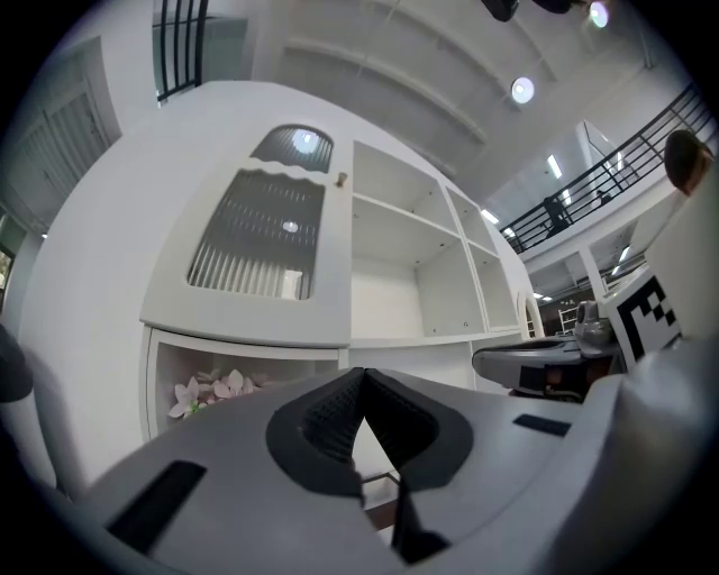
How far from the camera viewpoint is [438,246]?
1.774 ft

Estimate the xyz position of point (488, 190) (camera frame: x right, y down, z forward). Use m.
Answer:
(3.535, -2.678, 3.725)

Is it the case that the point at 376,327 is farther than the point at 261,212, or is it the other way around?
the point at 376,327

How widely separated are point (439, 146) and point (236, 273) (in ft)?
17.60

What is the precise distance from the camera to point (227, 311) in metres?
0.18

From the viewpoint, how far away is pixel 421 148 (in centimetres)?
359.6

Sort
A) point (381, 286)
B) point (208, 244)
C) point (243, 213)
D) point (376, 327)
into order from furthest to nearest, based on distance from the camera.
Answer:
point (381, 286) > point (376, 327) > point (243, 213) > point (208, 244)

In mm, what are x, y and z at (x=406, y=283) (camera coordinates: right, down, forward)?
(173, -9, 647)

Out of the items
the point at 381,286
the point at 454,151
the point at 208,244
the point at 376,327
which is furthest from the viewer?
the point at 454,151

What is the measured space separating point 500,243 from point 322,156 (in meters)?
1.83

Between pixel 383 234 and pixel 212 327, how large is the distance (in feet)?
1.48

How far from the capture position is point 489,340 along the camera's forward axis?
0.62 meters

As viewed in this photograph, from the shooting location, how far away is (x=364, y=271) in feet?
1.93

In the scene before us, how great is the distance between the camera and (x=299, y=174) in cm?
29.8

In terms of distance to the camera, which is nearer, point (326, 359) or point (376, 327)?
point (326, 359)

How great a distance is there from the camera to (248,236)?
22.8cm

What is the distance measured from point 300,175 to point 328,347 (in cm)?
32.8

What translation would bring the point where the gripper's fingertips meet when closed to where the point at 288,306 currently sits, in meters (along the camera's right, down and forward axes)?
(-0.105, -0.027, 0.102)

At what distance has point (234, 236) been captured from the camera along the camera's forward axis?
218mm

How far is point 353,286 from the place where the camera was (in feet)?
1.80

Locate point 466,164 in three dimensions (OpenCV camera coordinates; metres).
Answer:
(3.018, -3.495, 3.795)

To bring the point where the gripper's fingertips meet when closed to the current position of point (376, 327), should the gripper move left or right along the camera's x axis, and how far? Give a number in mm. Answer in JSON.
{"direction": "right", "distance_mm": 41}

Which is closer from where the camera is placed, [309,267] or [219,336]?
[219,336]

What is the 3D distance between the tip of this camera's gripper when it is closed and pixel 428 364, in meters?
0.55

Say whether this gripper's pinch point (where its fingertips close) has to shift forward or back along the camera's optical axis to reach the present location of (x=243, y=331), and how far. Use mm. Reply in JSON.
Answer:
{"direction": "forward", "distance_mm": 70}

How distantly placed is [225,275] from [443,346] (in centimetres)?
70.2

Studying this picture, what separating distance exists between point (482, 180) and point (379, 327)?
5563mm
